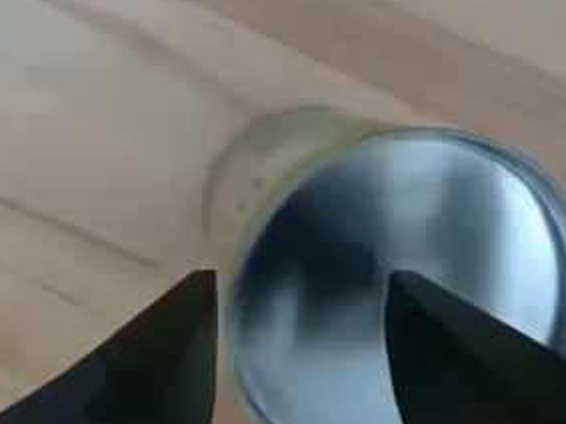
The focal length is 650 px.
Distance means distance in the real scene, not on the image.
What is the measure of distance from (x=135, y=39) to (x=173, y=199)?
0.051 meters

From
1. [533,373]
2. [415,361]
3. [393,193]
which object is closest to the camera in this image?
[533,373]

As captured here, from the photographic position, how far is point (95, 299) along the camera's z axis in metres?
0.209

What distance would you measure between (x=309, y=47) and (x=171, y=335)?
144 millimetres

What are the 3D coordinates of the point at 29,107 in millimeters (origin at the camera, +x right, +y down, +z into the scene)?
(-79, -32, 195)

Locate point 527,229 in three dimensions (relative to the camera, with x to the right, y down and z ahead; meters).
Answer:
(0.043, 0.003, 0.120)

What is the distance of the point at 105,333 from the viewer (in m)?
0.212

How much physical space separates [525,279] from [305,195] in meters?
0.044

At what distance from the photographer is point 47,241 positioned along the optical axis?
0.203m

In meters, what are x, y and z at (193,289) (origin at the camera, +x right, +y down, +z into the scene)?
(-0.013, 0.011, 0.095)

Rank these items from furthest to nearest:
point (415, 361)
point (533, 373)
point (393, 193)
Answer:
point (393, 193) > point (415, 361) > point (533, 373)

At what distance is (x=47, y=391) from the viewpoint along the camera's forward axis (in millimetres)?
65

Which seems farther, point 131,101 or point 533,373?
point 131,101

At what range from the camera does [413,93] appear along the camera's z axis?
0.212 meters

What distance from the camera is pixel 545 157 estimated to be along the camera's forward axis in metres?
0.222

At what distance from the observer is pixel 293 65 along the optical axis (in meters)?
0.204

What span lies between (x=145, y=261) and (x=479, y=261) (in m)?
0.120

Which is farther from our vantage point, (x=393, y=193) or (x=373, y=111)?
(x=373, y=111)

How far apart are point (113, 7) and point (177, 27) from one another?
0.066 feet

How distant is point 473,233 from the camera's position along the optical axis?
4.69 inches

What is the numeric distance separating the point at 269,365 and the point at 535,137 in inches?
5.76

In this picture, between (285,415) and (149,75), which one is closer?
(285,415)

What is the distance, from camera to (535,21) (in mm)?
213
